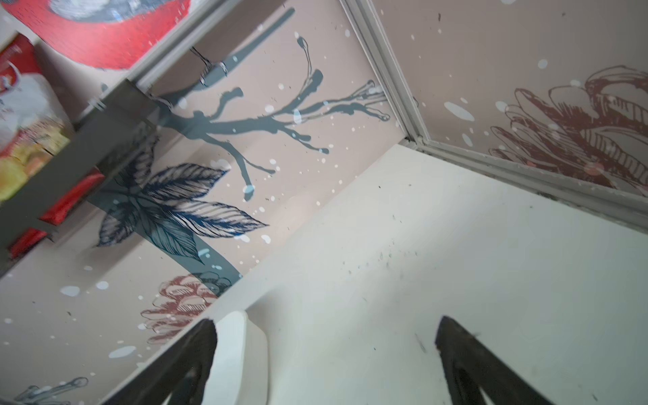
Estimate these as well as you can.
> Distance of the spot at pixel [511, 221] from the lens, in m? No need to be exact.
0.28m
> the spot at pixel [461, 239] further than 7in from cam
yes
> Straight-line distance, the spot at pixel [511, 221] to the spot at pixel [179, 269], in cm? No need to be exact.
69cm
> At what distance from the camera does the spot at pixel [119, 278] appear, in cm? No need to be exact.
55cm
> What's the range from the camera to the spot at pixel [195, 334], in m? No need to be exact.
0.08m
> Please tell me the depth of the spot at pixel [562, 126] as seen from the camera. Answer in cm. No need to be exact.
28cm
